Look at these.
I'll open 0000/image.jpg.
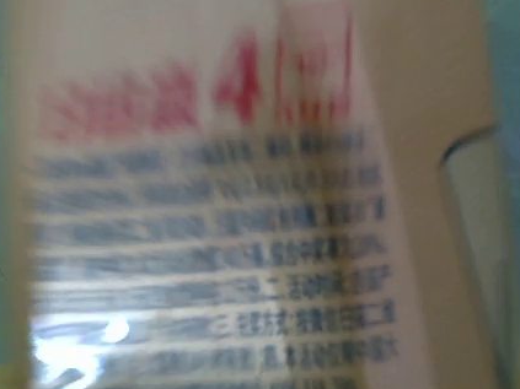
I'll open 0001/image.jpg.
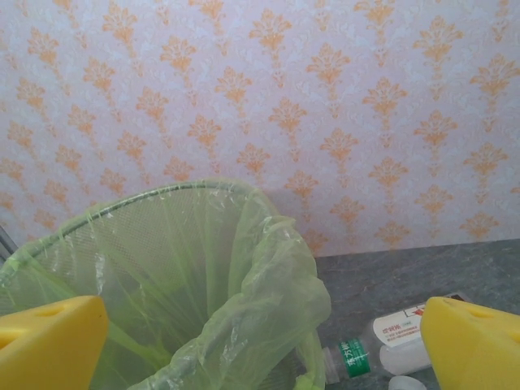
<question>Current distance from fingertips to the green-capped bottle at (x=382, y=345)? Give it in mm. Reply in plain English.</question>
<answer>Distance from the fingertips to the green-capped bottle at (x=382, y=345): 349 mm.</answer>
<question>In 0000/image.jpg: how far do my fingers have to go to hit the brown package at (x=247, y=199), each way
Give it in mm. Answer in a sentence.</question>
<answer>Reaching the brown package at (x=247, y=199) means the fingers travel 5 mm to the left, 48 mm up and 22 mm back.</answer>
